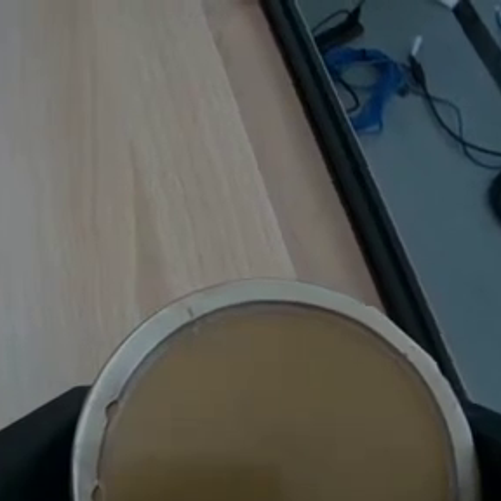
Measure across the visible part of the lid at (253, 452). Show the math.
True size ≈ 5.9 cm
Endpoints: (72, 452), (474, 452)
Size in pixels = 474 − 72 = 402 px
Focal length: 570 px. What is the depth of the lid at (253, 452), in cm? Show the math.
Distance = focal length × true size ÷ size in pixels = 570 × 5.9 ÷ 402 = 8.4 cm
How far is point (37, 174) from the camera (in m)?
0.229
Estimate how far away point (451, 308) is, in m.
1.249
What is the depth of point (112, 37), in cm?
25.9
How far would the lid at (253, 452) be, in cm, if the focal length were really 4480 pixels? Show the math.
Distance = focal length × true size ÷ size in pixels = 4480 × 5.9 ÷ 402 = 65.8 cm
